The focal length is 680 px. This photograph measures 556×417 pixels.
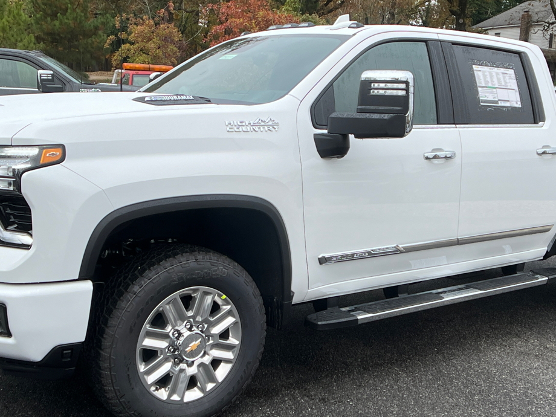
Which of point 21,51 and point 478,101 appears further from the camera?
point 21,51

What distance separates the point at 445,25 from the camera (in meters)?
36.8

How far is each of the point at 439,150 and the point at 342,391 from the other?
144 centimetres

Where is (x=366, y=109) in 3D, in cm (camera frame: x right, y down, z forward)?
(40, -45, 307)

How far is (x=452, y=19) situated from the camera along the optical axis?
120 ft

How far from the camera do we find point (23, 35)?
21.3 meters

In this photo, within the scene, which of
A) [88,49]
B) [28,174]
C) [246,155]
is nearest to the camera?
[28,174]

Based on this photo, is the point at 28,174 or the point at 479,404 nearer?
the point at 28,174

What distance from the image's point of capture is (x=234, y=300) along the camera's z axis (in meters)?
3.19

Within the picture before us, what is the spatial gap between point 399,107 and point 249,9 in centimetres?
1823

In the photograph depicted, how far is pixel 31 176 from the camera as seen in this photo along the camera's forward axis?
262cm

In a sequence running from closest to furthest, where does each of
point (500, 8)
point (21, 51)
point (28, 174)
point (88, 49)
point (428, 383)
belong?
1. point (28, 174)
2. point (428, 383)
3. point (21, 51)
4. point (88, 49)
5. point (500, 8)

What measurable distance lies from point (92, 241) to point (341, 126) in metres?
1.24

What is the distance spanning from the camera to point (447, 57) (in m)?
4.11

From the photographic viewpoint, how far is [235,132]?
10.2 ft

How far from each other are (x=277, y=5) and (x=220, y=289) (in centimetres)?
2441

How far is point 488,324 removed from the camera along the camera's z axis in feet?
15.9

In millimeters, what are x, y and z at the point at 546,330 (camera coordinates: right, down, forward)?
(1888, 857, 4752)

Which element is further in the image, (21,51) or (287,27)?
(21,51)

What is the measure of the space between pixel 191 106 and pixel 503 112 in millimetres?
2202

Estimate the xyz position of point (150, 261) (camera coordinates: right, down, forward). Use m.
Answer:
(-0.56, 0.24, 3.02)

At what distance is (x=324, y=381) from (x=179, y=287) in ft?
3.97

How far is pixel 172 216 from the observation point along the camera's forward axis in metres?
3.24
